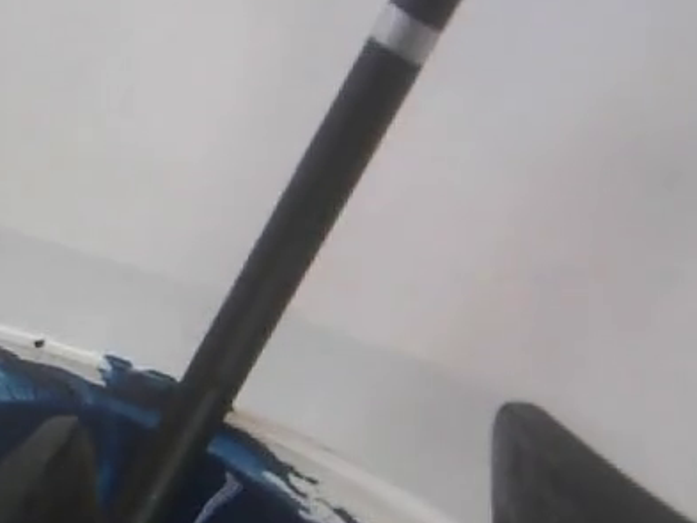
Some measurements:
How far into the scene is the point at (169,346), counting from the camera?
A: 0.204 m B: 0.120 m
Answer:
A
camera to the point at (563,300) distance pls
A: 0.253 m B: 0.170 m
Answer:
B
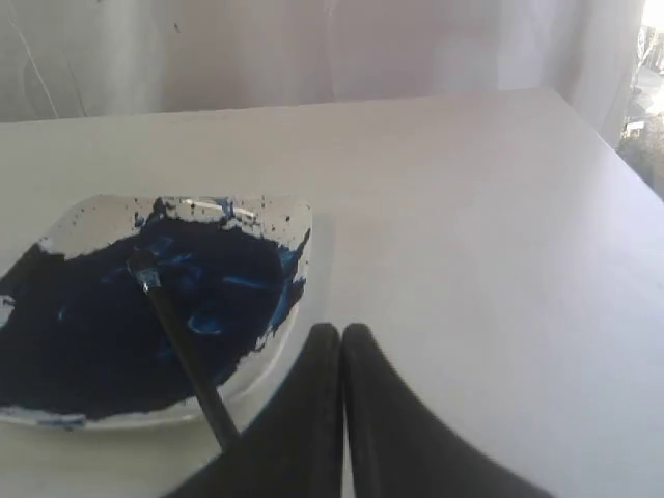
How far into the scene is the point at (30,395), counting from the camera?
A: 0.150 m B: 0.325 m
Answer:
B
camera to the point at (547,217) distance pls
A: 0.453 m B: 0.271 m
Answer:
A
